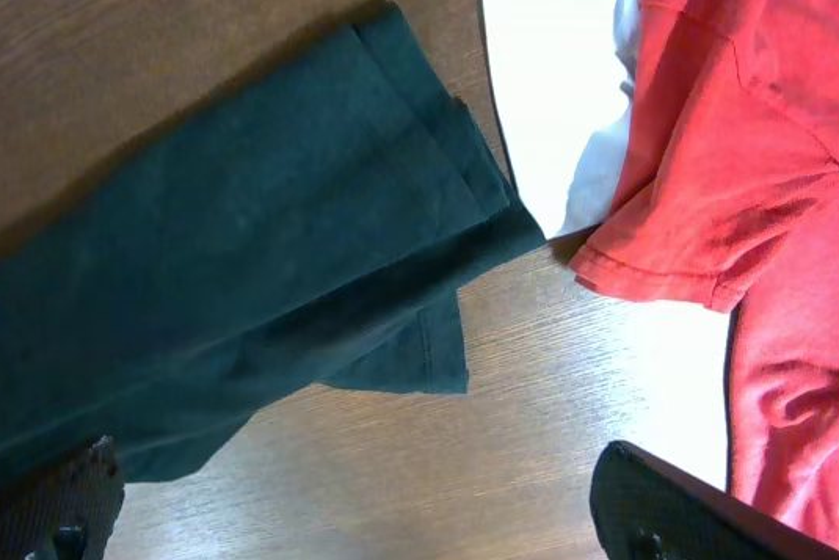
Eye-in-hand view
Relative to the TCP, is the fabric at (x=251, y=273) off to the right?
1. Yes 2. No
2
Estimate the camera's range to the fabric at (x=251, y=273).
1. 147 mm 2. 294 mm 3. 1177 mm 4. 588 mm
2
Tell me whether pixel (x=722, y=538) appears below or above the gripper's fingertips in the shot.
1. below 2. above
1
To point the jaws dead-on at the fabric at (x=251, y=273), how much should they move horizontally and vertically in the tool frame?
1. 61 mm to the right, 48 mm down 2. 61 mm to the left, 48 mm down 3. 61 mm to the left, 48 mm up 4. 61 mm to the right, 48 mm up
2
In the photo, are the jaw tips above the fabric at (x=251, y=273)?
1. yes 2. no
2
